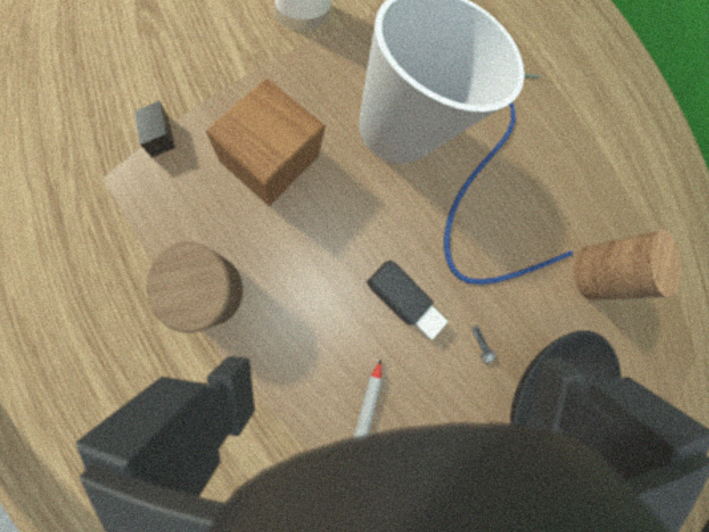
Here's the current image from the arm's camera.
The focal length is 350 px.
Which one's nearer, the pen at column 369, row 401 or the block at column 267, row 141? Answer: the block
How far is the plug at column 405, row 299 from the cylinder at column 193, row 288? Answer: ~12.8 centimetres
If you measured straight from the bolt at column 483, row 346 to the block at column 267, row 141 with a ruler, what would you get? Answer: ~20.1 centimetres
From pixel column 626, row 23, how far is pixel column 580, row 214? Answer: ~42.6 centimetres
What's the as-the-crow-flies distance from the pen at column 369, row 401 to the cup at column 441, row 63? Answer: ~23.4 centimetres
